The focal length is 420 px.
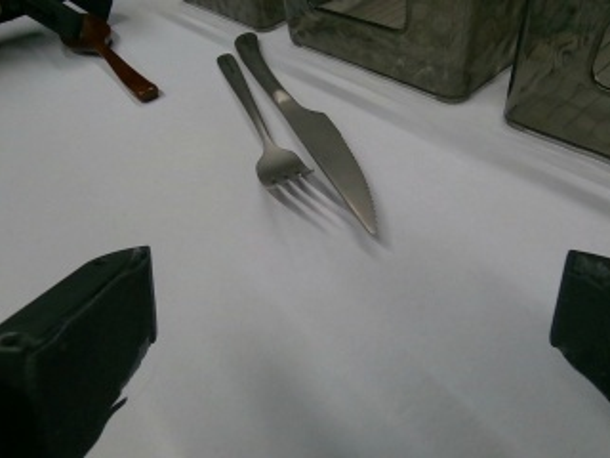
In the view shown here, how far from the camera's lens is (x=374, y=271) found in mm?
158

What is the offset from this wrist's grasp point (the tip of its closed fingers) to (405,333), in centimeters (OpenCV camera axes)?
(2.4, 2.9, 2.7)

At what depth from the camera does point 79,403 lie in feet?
0.198

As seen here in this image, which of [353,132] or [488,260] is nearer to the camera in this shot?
[488,260]

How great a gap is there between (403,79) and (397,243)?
0.118 meters

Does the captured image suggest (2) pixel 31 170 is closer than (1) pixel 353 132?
No

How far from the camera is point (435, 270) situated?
15.4 cm

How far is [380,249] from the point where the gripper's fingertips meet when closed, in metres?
0.057

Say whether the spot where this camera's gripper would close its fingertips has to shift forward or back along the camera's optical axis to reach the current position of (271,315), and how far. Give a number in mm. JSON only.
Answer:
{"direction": "forward", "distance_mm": 42}

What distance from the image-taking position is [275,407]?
0.131 metres

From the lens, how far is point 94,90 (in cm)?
31.2

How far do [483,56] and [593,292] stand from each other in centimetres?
17.7

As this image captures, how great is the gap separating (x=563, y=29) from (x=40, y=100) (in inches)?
13.58

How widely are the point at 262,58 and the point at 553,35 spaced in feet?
0.605

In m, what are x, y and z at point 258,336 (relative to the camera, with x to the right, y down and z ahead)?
(-0.017, 0.039, 0.149)

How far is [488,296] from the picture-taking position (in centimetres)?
14.2

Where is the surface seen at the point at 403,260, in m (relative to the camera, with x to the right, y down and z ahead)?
(0.038, 0.012, 0.160)

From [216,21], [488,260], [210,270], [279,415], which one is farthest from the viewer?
[216,21]

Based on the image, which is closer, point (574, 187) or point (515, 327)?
point (515, 327)

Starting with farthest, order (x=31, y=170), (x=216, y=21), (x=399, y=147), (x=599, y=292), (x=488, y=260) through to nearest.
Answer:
(x=216, y=21), (x=31, y=170), (x=399, y=147), (x=488, y=260), (x=599, y=292)

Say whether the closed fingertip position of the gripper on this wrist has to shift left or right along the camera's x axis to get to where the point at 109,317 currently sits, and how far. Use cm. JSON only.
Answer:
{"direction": "left", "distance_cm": 4.2}

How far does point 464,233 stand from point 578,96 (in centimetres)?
7.7

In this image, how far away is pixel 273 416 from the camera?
0.129 meters

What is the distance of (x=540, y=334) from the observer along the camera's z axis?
130mm

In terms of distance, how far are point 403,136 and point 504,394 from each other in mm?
131

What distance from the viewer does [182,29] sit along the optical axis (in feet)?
1.189

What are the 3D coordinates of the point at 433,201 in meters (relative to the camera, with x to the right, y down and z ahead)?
(0.055, -0.012, 0.176)
